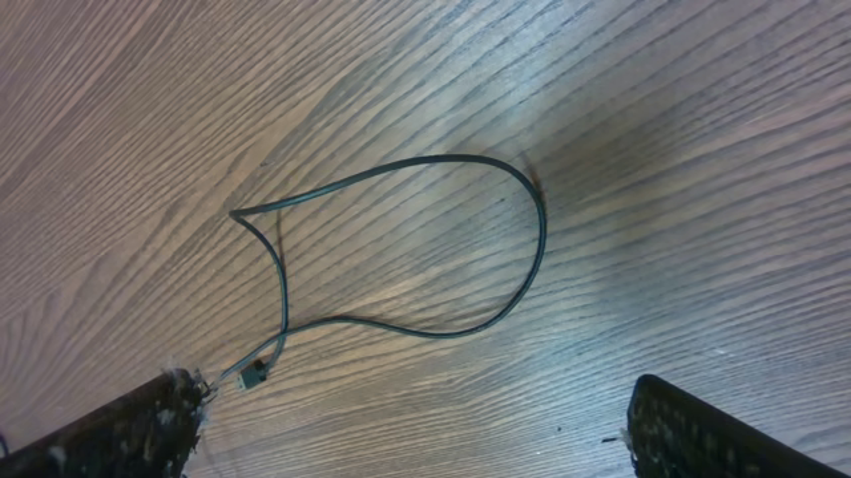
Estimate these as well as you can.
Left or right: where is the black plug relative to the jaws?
left
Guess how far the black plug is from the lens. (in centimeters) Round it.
around 33 centimeters
